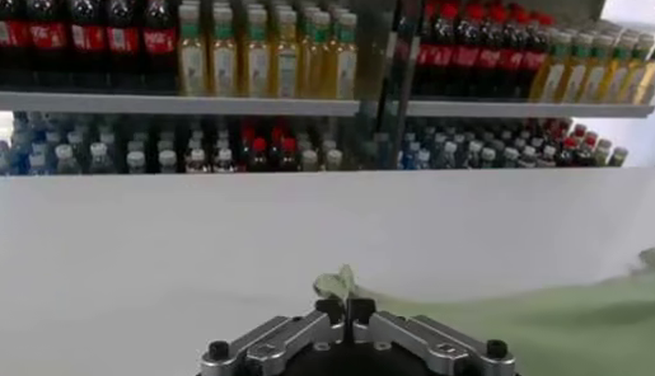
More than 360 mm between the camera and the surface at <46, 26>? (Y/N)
Y.
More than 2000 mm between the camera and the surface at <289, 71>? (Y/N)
N.
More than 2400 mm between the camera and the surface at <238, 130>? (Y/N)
N.
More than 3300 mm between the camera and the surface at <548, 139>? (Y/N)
N.
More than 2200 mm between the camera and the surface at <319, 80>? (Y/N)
N.
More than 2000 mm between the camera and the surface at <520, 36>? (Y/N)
N.
